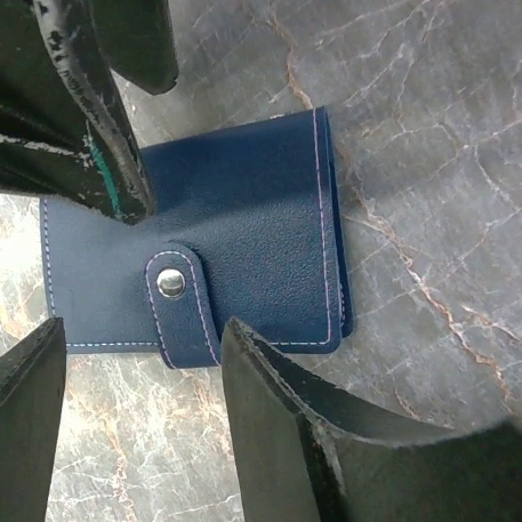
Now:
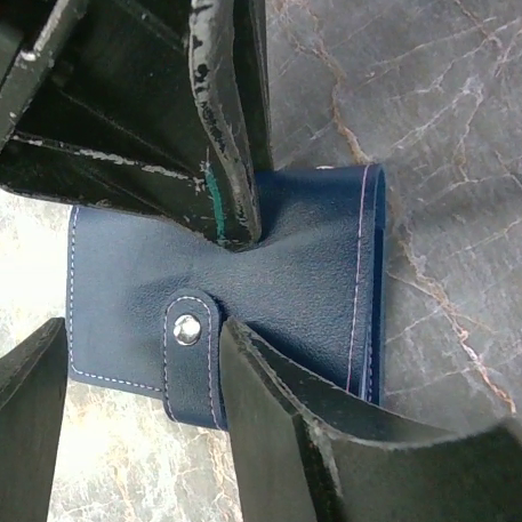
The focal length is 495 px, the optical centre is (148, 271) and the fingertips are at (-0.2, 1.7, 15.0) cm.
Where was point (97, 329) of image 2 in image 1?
[80, 297]
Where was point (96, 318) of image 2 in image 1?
[77, 286]
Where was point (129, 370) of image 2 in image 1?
[118, 331]
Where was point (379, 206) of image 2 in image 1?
[330, 152]
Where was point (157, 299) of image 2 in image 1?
[135, 259]
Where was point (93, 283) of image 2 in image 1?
[69, 254]
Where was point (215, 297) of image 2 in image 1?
[194, 249]
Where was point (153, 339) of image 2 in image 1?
[138, 297]
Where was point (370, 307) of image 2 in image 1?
[335, 249]
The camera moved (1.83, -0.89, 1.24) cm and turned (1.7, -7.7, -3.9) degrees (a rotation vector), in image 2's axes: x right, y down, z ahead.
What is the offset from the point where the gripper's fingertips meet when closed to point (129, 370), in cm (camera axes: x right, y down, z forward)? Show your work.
Match in image 1: (118, 331)
Lens distortion: small
With the camera's turn undone = (118, 331) rotated by (-1.7, 7.7, 3.9) degrees = (180, 346)
Disparity in x = 180 − 129 = 51 px
Pixels from centre = 180 − 148 = 32 px
Depth = (focal length × move right − pixels from centre × move ahead) ÷ disparity = (495 × 1.83 − 32 × 1.24) ÷ 51 = (905.85 − 39.68) ÷ 51 = 866.17 ÷ 51 = 17.0 cm
Right of the camera = (x − centre x) × depth ÷ focal length = (129 − 148) × 17.0 ÷ 495 = -0.7 cm
Down from the camera = (y − centre y) × depth ÷ focal length = (370 − 271) × 17.0 ÷ 495 = 3.4 cm
From the fingertips = (right, down, depth) − fingertips = (-0.7, 3.4, 17.0) − (-0.2, 1.7, 15.0) = (-0.5, 1.7, 2.0) cm
Between the fingers? no
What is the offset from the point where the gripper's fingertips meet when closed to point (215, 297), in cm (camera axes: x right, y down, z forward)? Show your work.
Match in image 1: (194, 249)
Lens distortion: small
With the camera's turn undone = (194, 249) rotated by (-1.7, 7.7, 3.9) degrees = (263, 269)
Disparity in x = 263 − 215 = 48 px
Pixels from centre = 263 − 148 = 115 px
Depth = (focal length × move right − pixels from centre × move ahead) ÷ disparity = (495 × 1.83 − 115 × 1.24) ÷ 48 = (905.85 − 142.6) ÷ 48 = 763.25 ÷ 48 = 15.9 cm
Right of the camera = (x − centre x) × depth ÷ focal length = (215 − 148) × 15.9 ÷ 495 = 2.2 cm
Down from the camera = (y − centre y) × depth ÷ focal length = (297 − 271) × 15.9 ÷ 495 = 0.8 cm
From the fingertips = (right, down, depth) − fingertips = (2.2, 0.8, 15.9) − (-0.2, 1.7, 15.0) = (2.4, -0.9, 0.9) cm
Between the fingers? maybe
